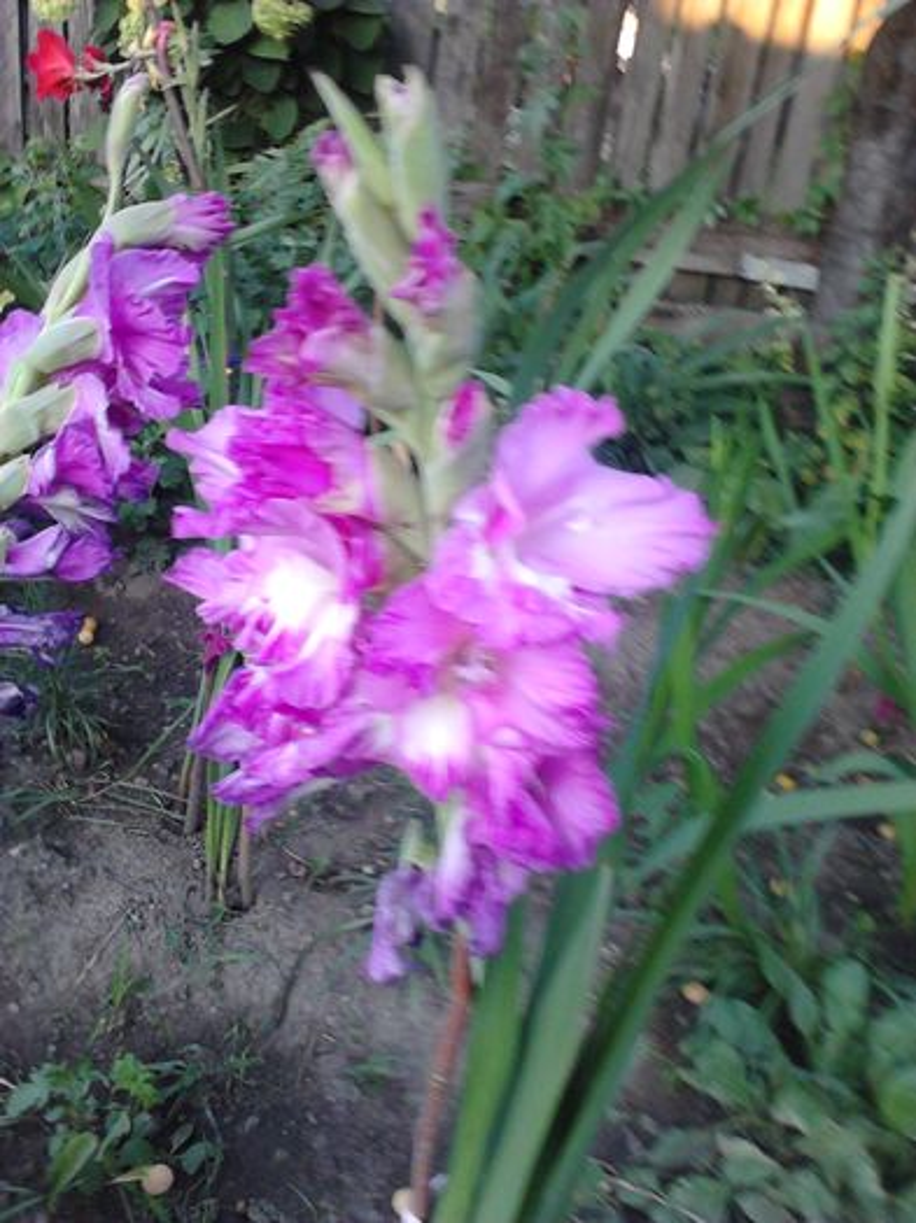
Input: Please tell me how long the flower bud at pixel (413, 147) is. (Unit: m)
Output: Around 0.061 metres
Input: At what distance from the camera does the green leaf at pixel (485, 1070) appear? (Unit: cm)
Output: Around 86.3 centimetres
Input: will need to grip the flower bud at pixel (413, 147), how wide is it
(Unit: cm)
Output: Around 2.1 centimetres
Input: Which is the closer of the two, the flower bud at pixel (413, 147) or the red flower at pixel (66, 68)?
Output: The flower bud
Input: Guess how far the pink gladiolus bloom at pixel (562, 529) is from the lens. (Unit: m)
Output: Around 0.777 metres
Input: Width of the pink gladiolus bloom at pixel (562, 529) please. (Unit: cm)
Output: Around 9.6 centimetres
